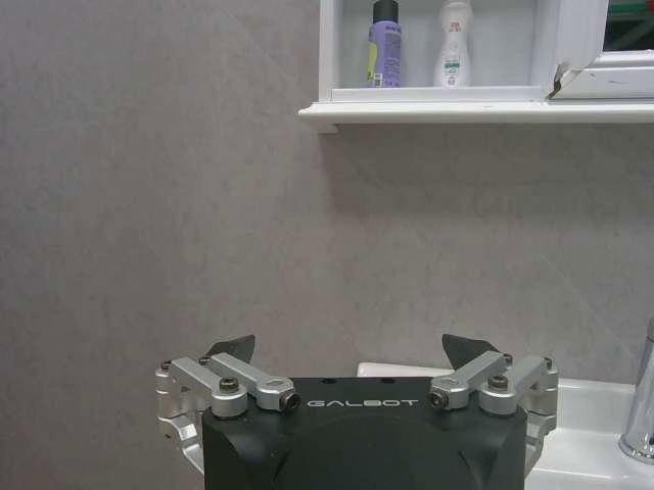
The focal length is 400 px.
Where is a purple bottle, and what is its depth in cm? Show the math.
Position in the image: (384, 41)
Opposite edges: (369, 43), (400, 44)
Size in the image = sqrt((400 - 369)**2 + (44 - 43)**2) = 31 px
Real size ~ 4.2 cm
Distance = focal length * real size / size in the image = 400 * 4.2 / 31 = 54.2 cm
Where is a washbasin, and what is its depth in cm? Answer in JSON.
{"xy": [582, 458], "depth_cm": 54.1}
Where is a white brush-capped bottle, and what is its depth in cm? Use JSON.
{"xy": [453, 65], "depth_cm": 53.2}
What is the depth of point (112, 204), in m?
0.706
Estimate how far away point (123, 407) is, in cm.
76.9
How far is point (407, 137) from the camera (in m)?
0.604
